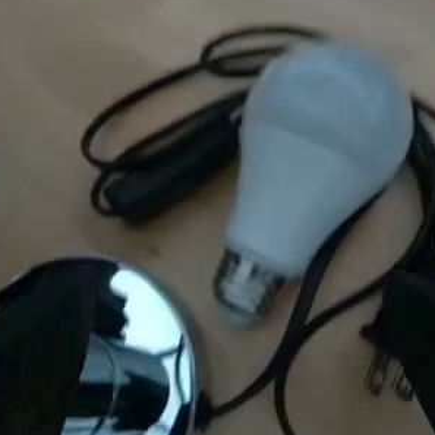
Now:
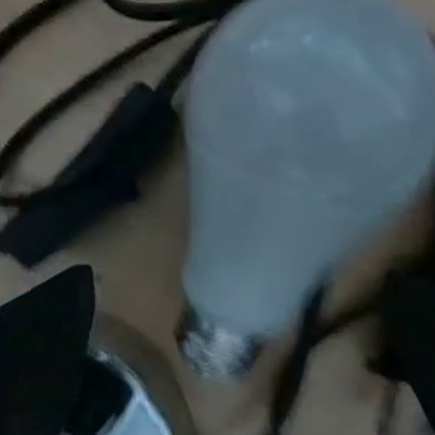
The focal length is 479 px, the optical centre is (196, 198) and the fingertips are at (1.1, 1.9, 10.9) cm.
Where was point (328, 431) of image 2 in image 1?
[322, 394]
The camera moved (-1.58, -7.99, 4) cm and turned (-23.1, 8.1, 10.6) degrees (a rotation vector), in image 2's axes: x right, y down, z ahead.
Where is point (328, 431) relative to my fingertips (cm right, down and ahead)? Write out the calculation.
In image 1: (322, 394)
Lens distortion: small
With the camera's turn undone = (322, 394) rotated by (23.1, -8.1, -10.6) degrees = (259, 172)
Parallax in y = 172 - 431 = -259 px
Pixels from centre = 172 - 198 = -26 px
Depth = (focal length * move down - pixels from centre * move ahead) / parallax = (479 * (-7.99) - (-26) * 4) / (-259) = (-3827.21 - (-104)) / (-259) = -3723.21 / (-259) = 14.4 cm
Right of the camera = (x - centre x) * depth / focal length = (328 - 196) * 14.4 / 479 = 4.0 cm
Down from the camera = (y - centre y) * depth / focal length = (431 - 198) * 14.4 / 479 = 7.0 cm
From the fingertips = (right, down, depth) - fingertips = (4.0, 7.0, 14.4) - (1.1, 1.9, 10.9) = (2.9, 5.1, 3.5) cm
If I closed now, would that point be between the fingertips? no
